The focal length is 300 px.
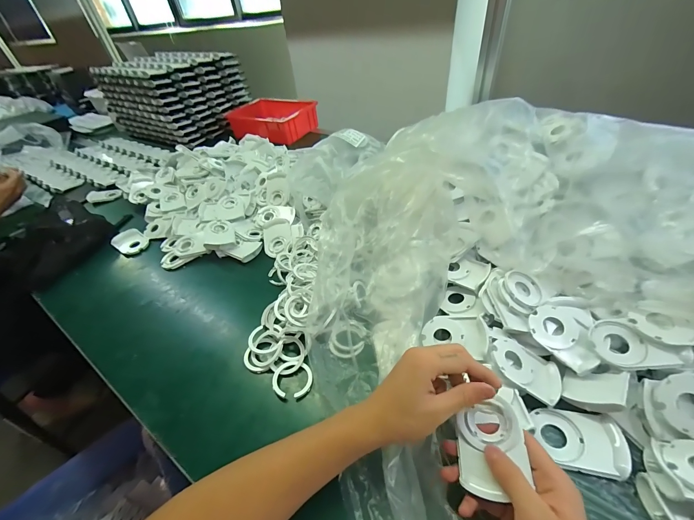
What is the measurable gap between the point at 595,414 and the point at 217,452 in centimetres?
41.8

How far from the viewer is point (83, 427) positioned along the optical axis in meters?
1.251

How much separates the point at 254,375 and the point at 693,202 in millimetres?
646

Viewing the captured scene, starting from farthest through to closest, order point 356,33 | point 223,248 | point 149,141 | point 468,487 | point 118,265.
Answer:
point 356,33
point 149,141
point 118,265
point 223,248
point 468,487

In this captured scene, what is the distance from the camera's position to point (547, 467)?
246 mm

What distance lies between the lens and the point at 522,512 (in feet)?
0.734

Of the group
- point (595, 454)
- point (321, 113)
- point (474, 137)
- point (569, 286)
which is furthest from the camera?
point (321, 113)

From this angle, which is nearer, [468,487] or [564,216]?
[468,487]

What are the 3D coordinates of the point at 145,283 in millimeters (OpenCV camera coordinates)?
(-400, 47, 594)

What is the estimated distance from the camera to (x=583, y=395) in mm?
323

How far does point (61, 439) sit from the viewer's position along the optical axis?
4.007ft

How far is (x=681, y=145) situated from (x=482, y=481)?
0.508m

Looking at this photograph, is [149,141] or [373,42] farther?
[373,42]

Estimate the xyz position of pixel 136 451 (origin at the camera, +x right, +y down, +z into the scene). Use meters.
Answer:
(-0.714, 0.651, 1.014)

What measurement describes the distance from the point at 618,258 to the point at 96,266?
95.2 cm

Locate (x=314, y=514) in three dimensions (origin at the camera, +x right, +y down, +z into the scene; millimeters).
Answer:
(-32, 250, 294)

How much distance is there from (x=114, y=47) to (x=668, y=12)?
2.772m

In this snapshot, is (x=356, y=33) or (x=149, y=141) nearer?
(x=149, y=141)

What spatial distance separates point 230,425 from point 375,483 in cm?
18.2

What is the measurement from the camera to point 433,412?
265 millimetres

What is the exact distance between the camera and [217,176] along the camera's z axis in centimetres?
78.4

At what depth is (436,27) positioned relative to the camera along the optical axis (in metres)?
1.382

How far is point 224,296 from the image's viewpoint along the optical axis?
1.749ft
